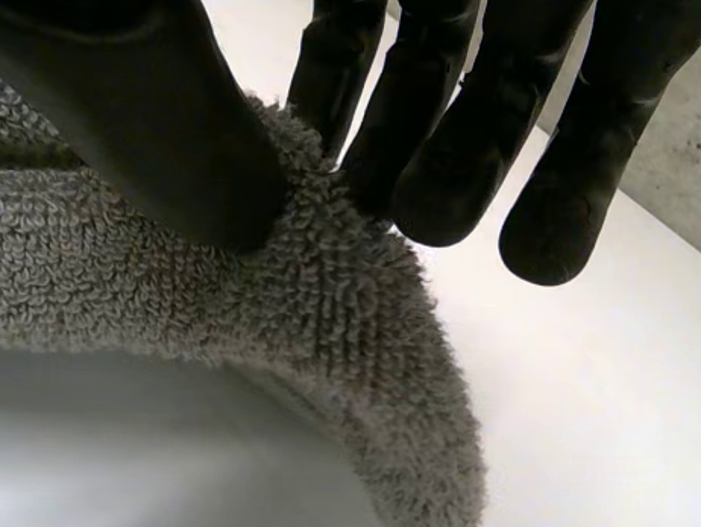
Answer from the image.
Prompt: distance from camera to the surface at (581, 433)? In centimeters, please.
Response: 28.9 centimeters

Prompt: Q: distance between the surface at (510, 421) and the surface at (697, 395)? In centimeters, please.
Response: 17.2 centimeters

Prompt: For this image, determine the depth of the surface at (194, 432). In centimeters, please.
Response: 19.9 centimeters

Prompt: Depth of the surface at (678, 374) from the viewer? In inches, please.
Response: 14.9 inches

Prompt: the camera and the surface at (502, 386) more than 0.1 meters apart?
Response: yes

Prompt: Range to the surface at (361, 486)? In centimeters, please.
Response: 21.2 centimeters

